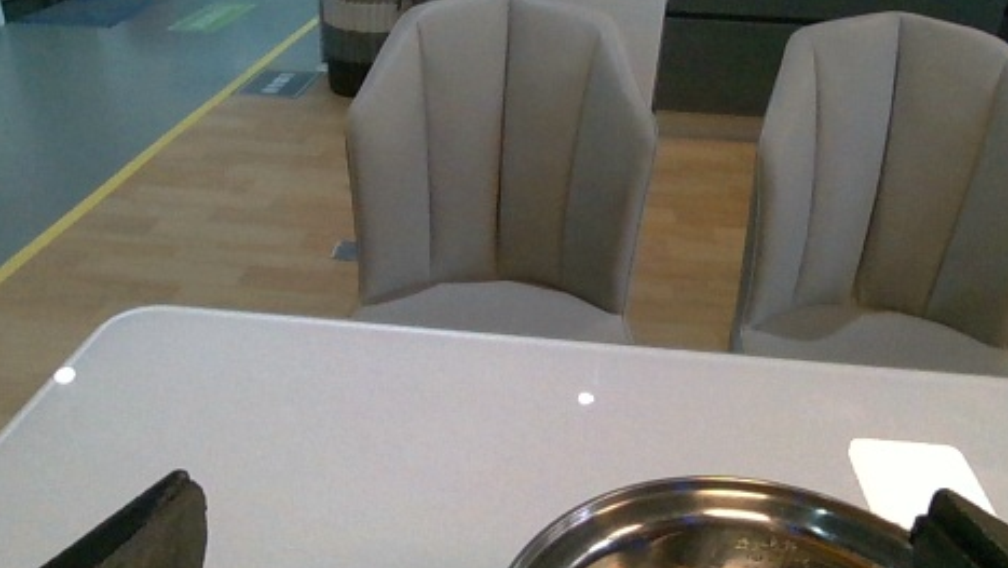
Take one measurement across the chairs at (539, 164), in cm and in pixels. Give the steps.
True size ≈ 46.4 cm
Edge pixels: (346, 147), (651, 175)
Apparent size = √((651 - 346)² + (175 - 147)²) = 306 px
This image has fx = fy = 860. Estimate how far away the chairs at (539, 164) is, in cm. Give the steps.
Distance from the camera = focal length · true size / apparent size = 860 · 46.4 / 306 = 130.4 cm
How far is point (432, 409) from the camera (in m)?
0.707
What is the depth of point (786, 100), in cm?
127.0
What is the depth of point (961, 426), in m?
0.702
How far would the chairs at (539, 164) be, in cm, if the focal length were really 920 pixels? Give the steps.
Distance from the camera = focal length · true size / apparent size = 920 · 46.4 / 306 = 139.5 cm
